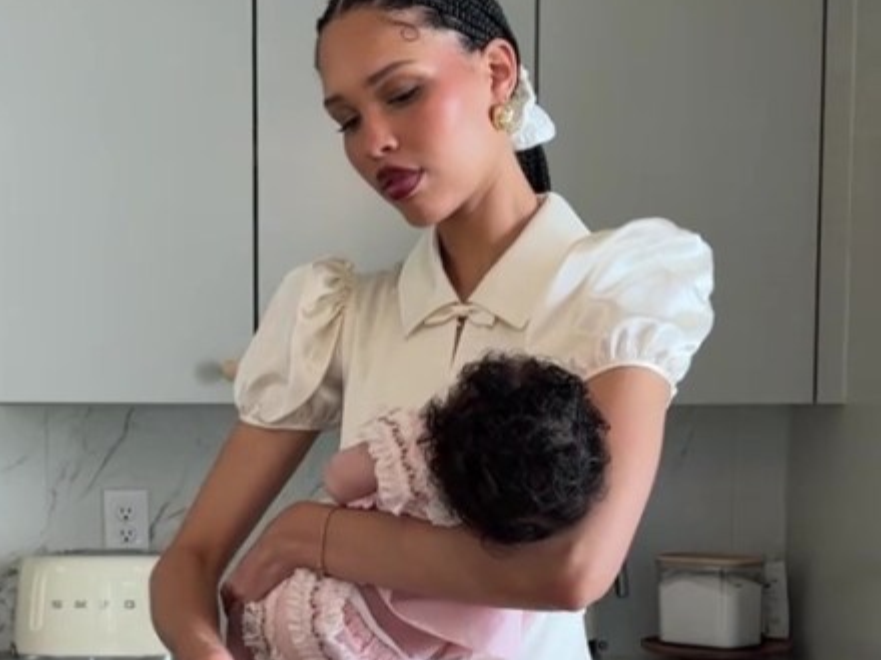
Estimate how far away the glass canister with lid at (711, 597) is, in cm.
250.2
